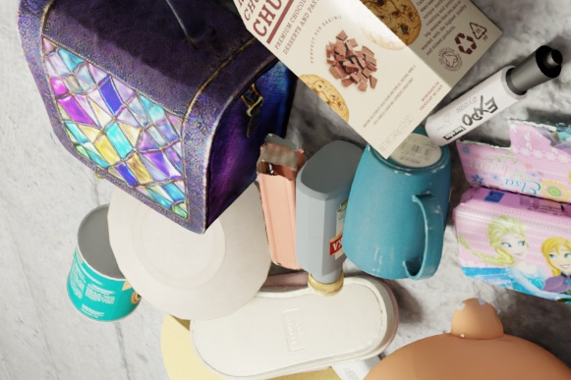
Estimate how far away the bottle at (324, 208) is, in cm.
81.6
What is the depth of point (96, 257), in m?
1.07
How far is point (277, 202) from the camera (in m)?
0.80
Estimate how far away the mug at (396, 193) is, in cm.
71.2
